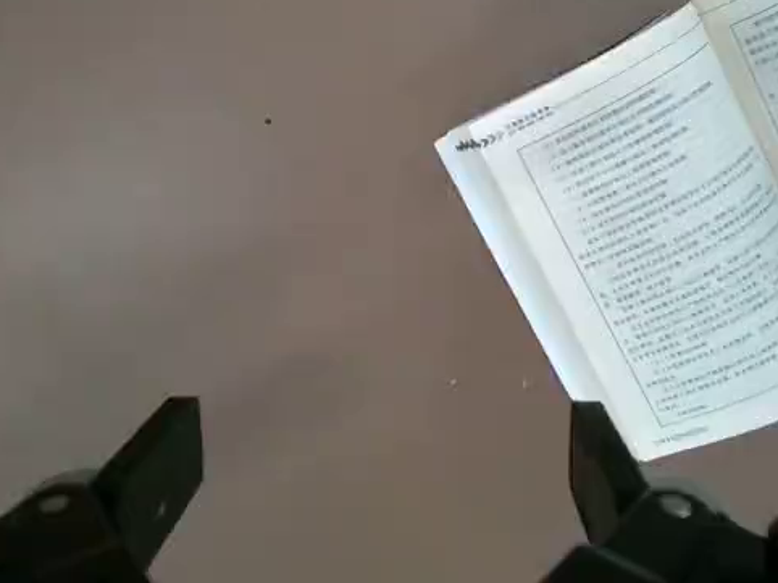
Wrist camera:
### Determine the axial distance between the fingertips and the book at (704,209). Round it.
Looks like 0.19 meters.

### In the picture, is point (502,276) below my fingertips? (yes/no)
No.

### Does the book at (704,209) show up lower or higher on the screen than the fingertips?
In the image, the book at (704,209) appears higher than the fingertips.

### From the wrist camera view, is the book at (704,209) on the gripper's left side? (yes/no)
no

